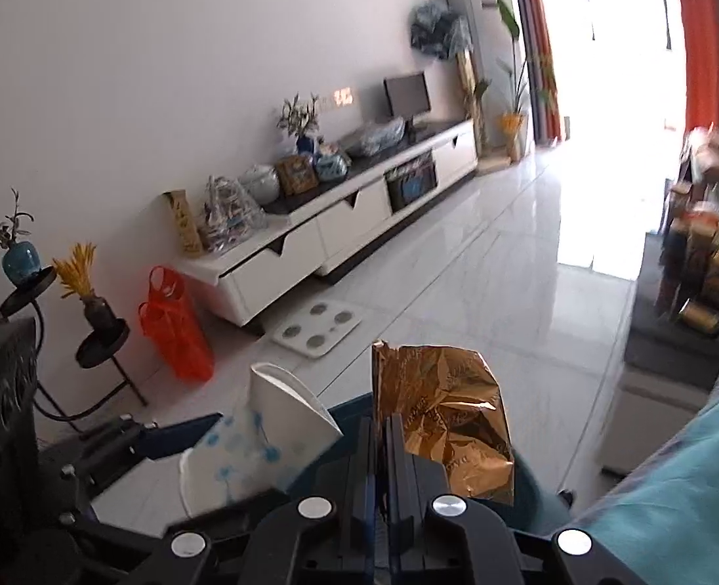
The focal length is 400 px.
Comparing the surface at x=503, y=476 with the surface at x=401, y=140, the object at greater depth is the surface at x=401, y=140.
The z-distance from the camera to the surface at x=115, y=156 is 1.30m.
Between the surface at x=382, y=65 and the surface at x=214, y=320, the lens is nearest to the surface at x=214, y=320.
As far as I can tell, the surface at x=344, y=287 is 1.79m from the camera.
In the real scene, the surface at x=214, y=320 and the surface at x=382, y=65 are separated by 1.84m, point to point.
